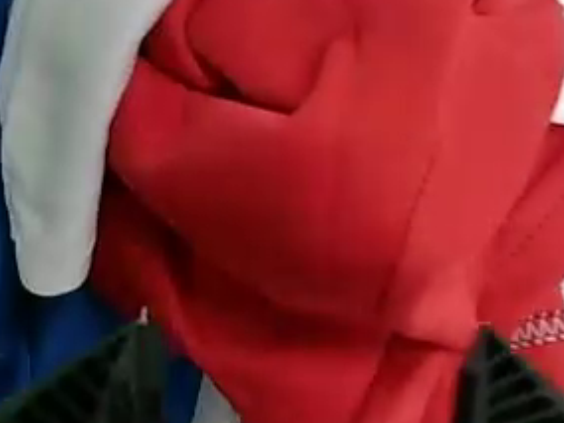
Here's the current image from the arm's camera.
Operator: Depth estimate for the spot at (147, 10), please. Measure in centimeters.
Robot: about 16.4 centimetres
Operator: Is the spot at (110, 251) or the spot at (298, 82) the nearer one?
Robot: the spot at (298, 82)
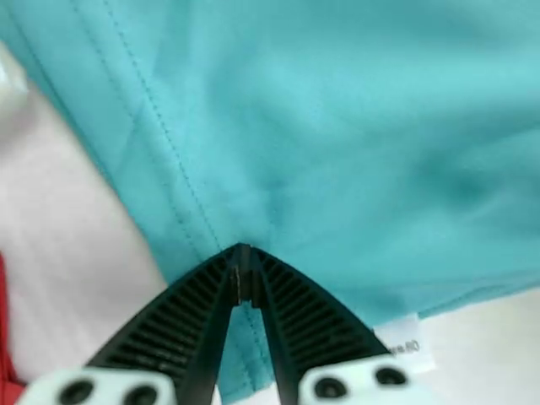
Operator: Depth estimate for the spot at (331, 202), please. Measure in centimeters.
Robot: about 11.6 centimetres
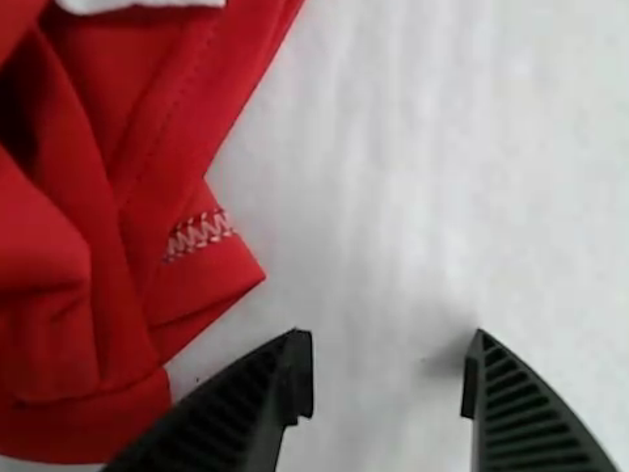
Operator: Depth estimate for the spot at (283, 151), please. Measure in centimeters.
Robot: about 12.7 centimetres
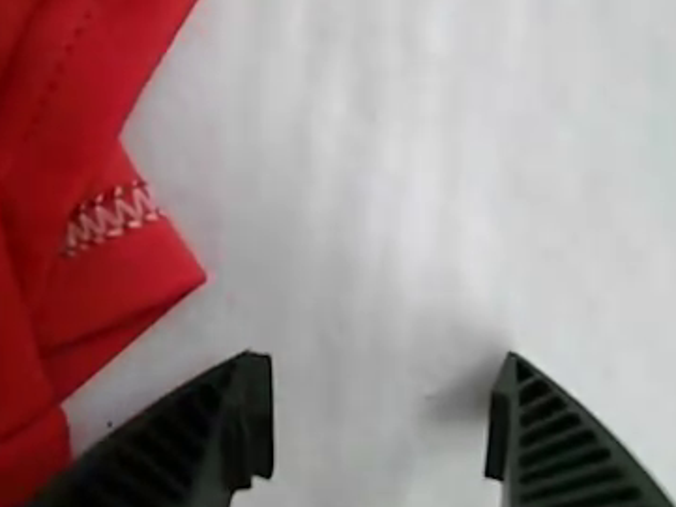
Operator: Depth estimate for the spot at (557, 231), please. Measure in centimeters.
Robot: about 12.0 centimetres
